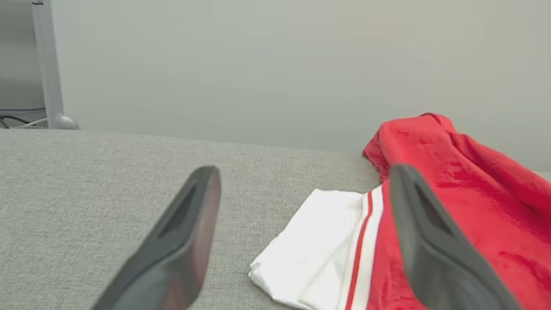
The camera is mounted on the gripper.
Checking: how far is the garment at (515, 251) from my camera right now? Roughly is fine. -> The garment at (515, 251) sits about 12 inches away.
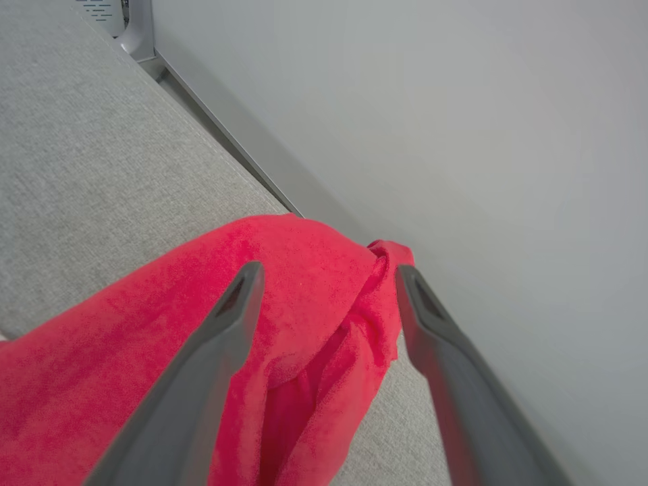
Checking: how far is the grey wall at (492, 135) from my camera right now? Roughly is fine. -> The grey wall at (492, 135) sits about 10 inches away.
